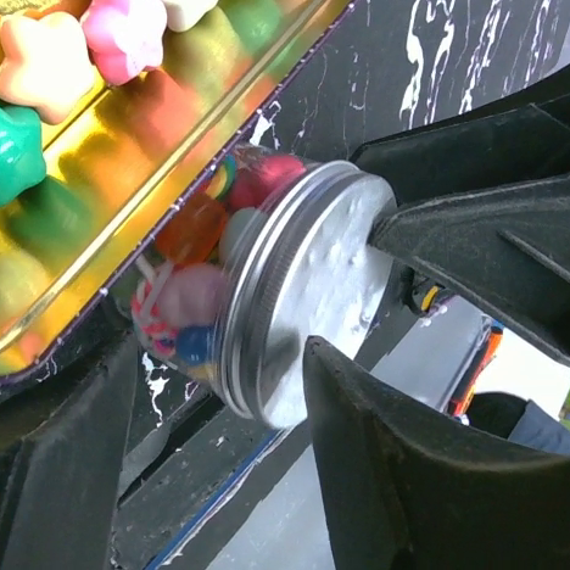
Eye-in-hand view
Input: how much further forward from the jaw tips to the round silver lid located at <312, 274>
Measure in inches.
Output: 0.4
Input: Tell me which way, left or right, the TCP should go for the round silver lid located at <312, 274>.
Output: right
